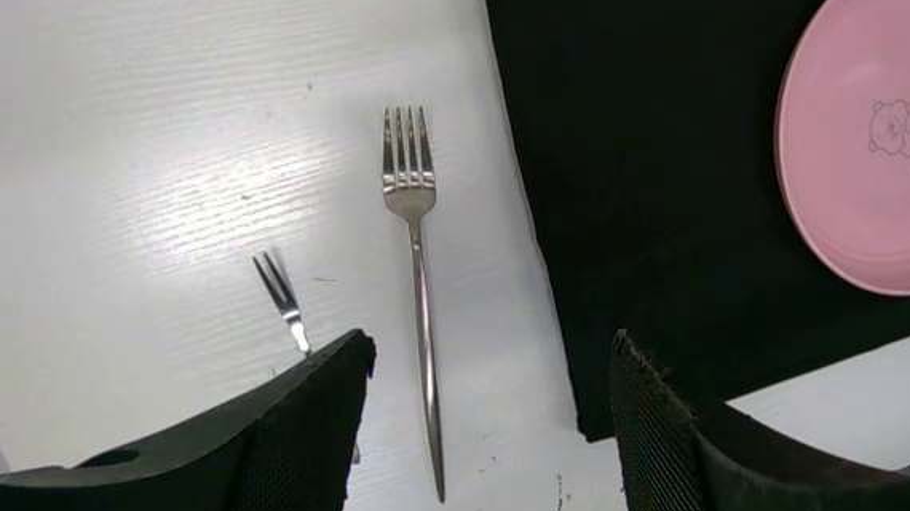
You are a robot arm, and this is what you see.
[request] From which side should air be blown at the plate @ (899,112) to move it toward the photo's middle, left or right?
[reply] right
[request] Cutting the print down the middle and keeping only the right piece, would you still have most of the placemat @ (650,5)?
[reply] yes
